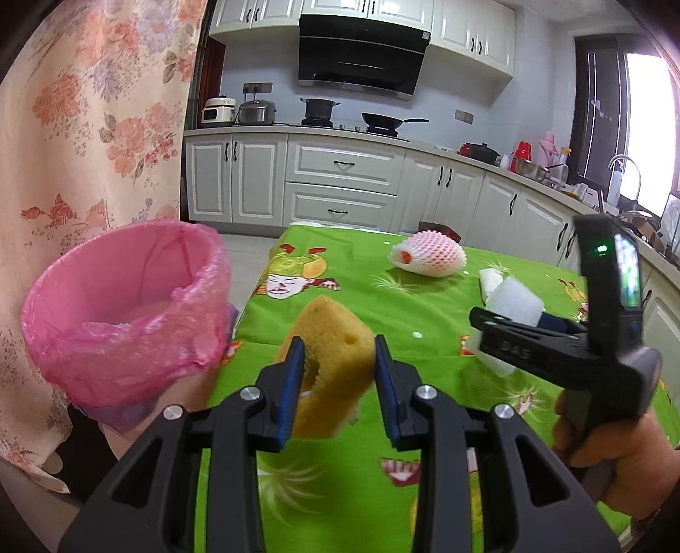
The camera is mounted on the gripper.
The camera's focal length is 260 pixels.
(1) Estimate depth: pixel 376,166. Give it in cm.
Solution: 153.2cm
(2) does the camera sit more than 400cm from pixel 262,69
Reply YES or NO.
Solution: NO
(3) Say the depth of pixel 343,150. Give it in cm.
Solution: 148.8cm
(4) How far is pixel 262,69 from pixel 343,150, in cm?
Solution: 115.5cm
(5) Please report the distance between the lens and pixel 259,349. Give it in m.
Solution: 0.229m
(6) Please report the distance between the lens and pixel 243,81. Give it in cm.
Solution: 163.1cm
